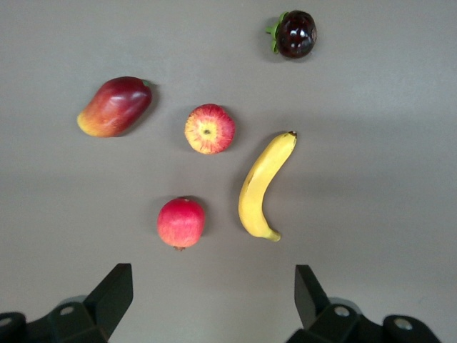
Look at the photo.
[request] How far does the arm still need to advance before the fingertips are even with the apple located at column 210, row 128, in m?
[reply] Around 0.237 meters forward.
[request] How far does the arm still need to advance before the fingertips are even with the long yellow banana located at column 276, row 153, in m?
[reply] Around 0.269 meters forward.
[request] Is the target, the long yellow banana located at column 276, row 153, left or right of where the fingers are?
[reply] From what I can see, right.
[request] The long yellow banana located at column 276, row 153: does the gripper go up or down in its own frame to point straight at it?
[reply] The gripper should go up.
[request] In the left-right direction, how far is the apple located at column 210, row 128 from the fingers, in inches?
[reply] 0.7 inches to the left, approximately.
